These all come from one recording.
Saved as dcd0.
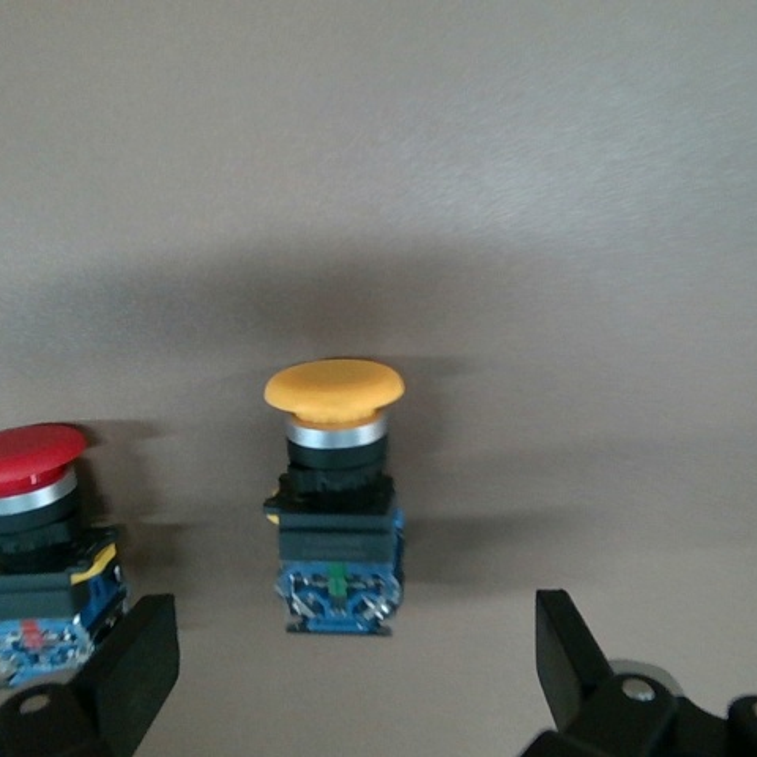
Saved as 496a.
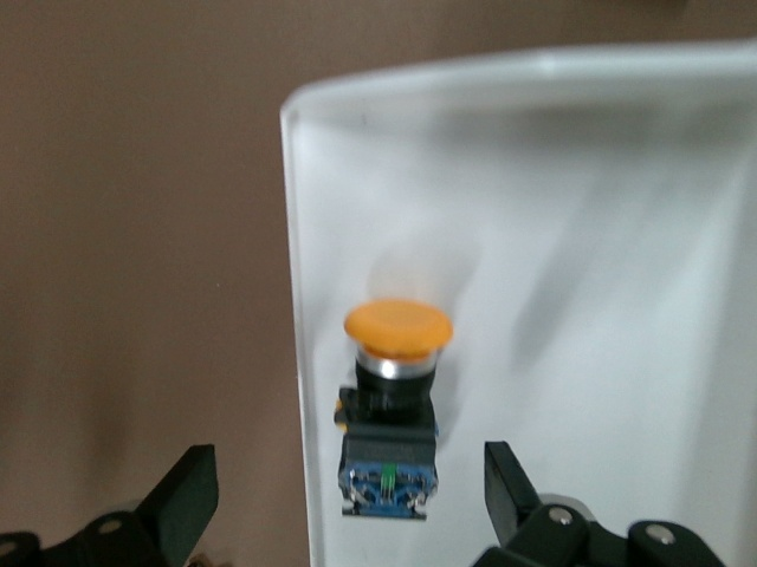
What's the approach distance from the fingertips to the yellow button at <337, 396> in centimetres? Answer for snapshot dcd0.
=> 0.9 centimeters
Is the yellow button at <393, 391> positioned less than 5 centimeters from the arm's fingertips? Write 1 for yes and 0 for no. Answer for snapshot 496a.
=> 1
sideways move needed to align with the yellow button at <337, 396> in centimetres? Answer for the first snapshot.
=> 0.5 centimeters to the left
